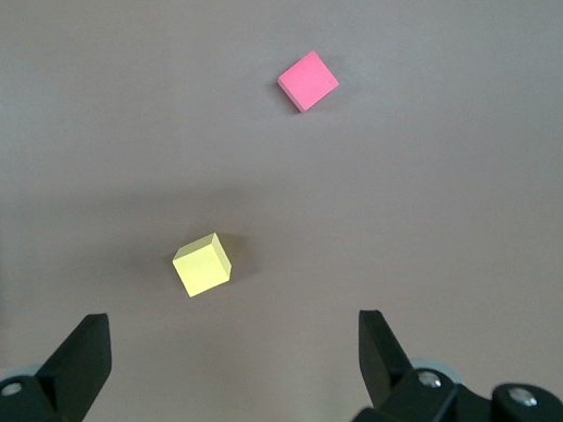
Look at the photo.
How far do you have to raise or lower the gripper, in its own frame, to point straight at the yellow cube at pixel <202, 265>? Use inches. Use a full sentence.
The up/down move of the end effector in its own frame that lines it up with the yellow cube at pixel <202, 265> is 5.1 in down.
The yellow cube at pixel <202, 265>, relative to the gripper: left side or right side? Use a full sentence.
To line up with the yellow cube at pixel <202, 265>, the gripper must shift left.
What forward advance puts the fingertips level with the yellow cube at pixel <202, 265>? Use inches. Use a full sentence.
The along-axis distance from the fingertips to the yellow cube at pixel <202, 265> works out to 16.7 in.
